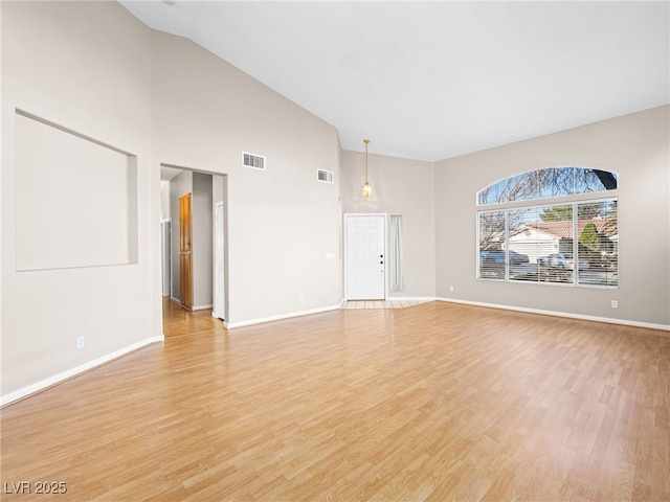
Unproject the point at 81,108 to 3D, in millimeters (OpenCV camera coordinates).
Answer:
(-2662, -1498, 3176)

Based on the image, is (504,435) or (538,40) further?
(538,40)

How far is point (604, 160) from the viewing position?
5.22 meters

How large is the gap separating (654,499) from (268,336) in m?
3.89

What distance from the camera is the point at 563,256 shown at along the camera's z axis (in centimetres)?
573

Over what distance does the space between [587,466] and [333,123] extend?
6166 millimetres

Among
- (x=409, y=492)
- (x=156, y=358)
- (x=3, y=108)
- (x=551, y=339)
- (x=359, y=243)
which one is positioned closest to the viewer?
(x=409, y=492)

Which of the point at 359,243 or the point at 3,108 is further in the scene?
the point at 359,243

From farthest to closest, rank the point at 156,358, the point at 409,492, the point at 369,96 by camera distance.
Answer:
the point at 369,96 > the point at 156,358 > the point at 409,492

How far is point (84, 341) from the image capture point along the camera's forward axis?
10.5 ft

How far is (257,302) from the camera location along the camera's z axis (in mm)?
5160

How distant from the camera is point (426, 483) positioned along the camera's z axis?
162 cm

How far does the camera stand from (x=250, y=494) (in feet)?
5.08

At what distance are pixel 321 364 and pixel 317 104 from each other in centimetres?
459

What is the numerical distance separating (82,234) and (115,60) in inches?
83.4

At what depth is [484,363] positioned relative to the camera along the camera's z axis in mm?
3346

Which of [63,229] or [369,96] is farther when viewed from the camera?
[369,96]

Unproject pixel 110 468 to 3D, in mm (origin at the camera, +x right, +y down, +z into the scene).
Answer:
(-1303, 1261, 1758)

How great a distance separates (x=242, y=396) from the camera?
8.55 feet

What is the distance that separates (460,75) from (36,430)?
19.0 ft

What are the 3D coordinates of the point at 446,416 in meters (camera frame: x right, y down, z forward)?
(0.84, 1.24, 2.27)

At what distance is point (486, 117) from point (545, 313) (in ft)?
12.7

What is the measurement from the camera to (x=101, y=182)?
3.53 meters
